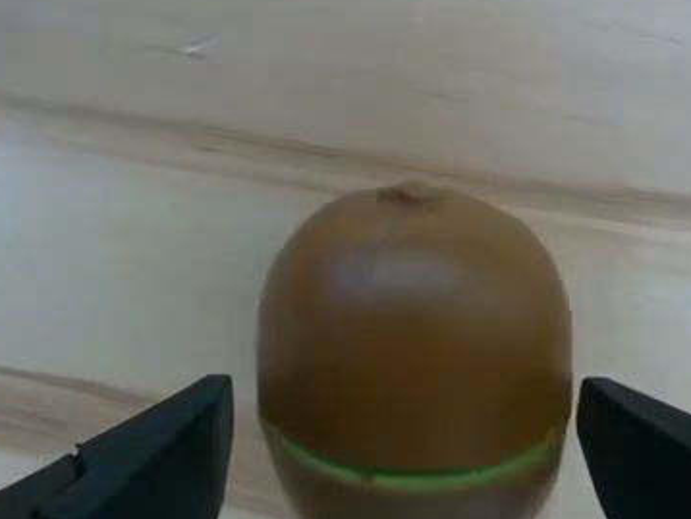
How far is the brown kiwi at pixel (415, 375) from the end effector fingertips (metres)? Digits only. 0.010
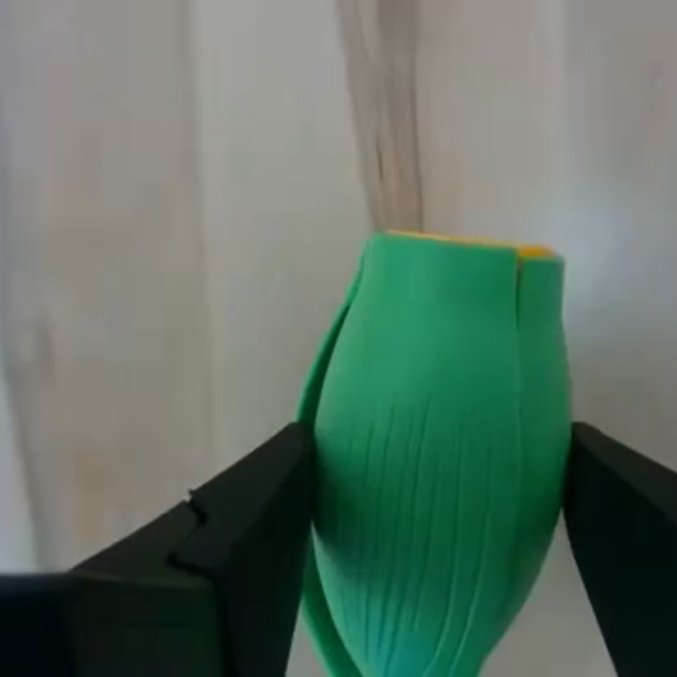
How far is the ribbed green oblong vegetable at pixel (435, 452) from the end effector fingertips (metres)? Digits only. 0.015
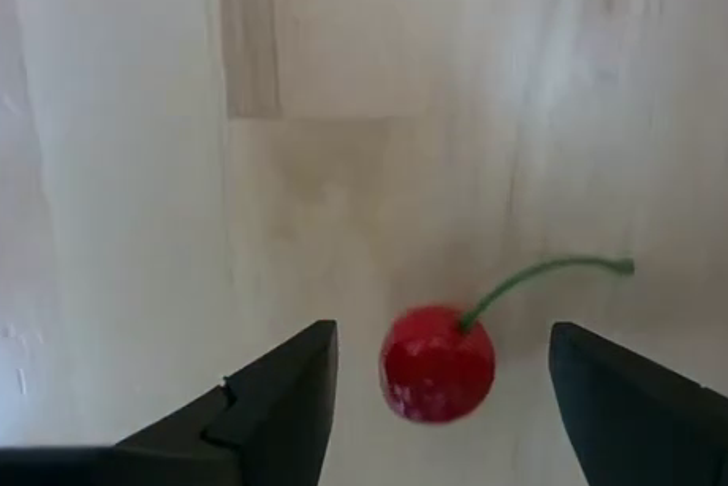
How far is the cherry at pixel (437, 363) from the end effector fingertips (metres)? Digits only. 0.014
